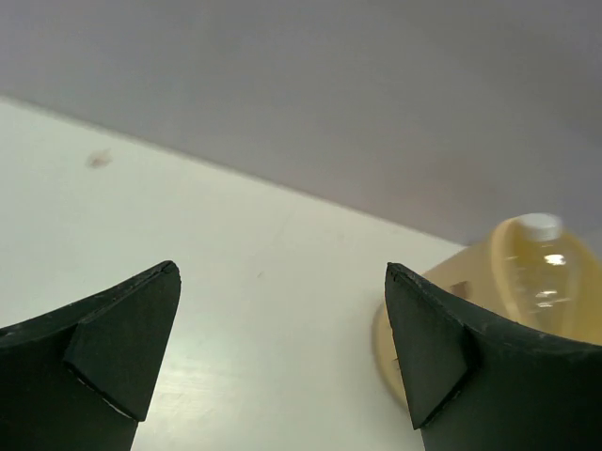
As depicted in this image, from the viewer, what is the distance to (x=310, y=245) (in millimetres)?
589

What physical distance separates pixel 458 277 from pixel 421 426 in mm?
358

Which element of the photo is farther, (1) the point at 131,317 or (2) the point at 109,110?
(2) the point at 109,110

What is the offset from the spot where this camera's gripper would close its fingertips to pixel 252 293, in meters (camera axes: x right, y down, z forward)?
(-0.050, 0.070, 0.348)

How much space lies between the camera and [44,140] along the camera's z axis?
0.464 meters

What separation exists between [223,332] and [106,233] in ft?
0.609

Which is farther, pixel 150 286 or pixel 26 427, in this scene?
pixel 150 286

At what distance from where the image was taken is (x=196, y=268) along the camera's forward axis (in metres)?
0.478

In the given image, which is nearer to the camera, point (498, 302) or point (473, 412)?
point (473, 412)

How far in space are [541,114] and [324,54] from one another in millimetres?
316

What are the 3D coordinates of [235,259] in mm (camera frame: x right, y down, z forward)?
(-81, 43, 511)

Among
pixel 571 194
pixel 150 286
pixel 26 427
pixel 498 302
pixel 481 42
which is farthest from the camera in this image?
pixel 571 194

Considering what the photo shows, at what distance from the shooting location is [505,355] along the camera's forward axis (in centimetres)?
6.4

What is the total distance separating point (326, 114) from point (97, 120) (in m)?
0.309

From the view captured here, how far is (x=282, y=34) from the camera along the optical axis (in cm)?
40.2

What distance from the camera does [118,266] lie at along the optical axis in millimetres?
433

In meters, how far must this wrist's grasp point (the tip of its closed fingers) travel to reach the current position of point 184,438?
0.323

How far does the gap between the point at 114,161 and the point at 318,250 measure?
12.71 inches

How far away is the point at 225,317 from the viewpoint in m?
0.464

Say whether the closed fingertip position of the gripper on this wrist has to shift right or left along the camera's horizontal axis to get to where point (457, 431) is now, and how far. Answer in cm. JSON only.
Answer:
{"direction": "right", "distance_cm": 4.3}

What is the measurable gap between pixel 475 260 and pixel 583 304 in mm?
212

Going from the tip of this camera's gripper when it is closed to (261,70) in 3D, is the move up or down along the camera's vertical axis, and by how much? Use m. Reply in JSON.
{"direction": "up", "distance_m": 0.206}

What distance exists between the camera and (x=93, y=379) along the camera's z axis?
3.37 inches

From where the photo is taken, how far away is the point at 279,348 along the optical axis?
478 mm

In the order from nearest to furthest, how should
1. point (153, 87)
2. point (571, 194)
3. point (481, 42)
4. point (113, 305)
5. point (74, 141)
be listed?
point (113, 305)
point (481, 42)
point (153, 87)
point (74, 141)
point (571, 194)

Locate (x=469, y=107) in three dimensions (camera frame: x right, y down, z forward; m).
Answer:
(0.234, -0.162, 0.488)

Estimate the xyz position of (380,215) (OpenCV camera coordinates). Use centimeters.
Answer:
(16.2, -2.5, 69.1)
